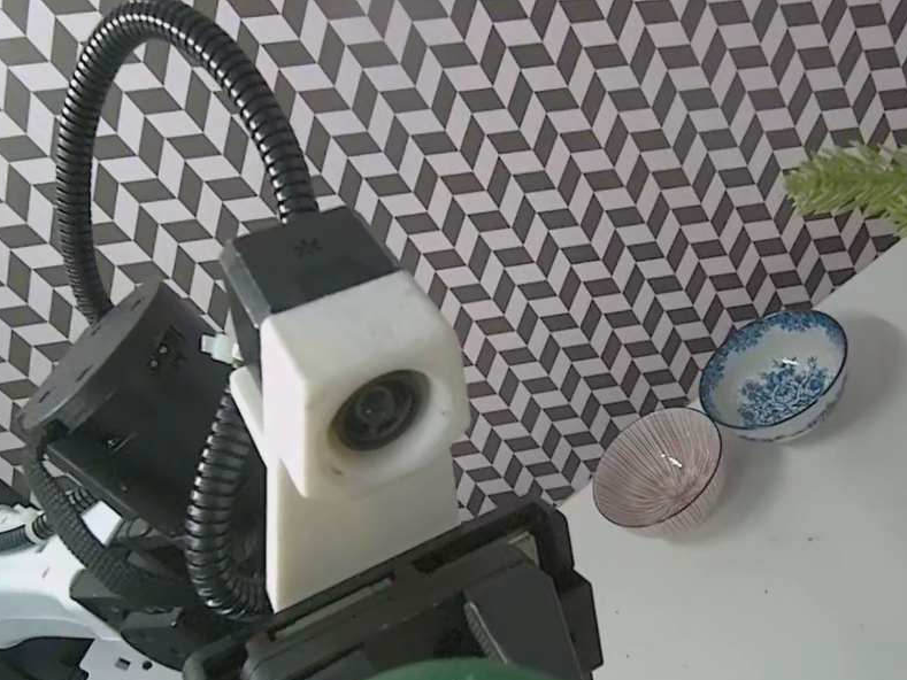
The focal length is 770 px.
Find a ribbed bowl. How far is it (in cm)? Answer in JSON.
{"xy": [662, 469], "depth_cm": 68.0}
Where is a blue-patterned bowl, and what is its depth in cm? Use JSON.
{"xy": [769, 387], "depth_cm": 67.2}
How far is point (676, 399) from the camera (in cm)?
79.6
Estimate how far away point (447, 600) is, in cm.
17.8
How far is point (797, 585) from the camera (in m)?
0.55
